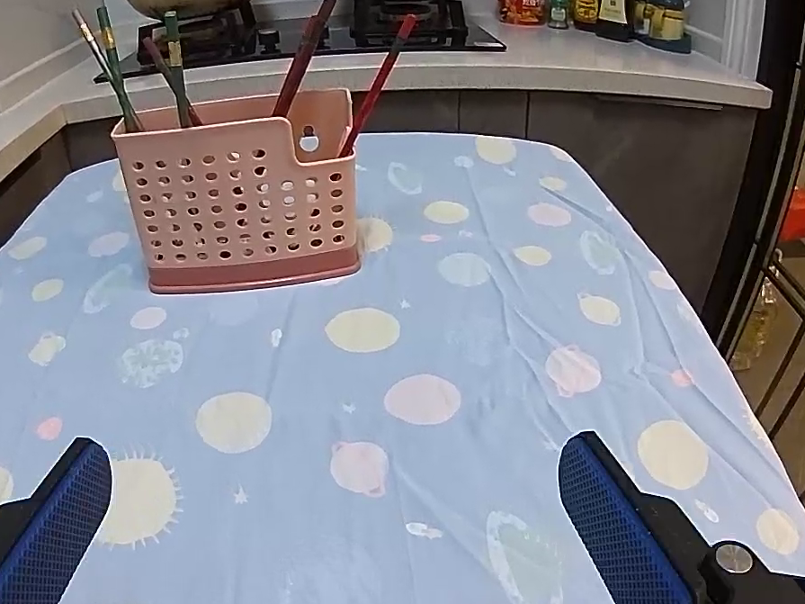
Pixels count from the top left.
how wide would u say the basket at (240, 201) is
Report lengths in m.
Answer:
0.180 m
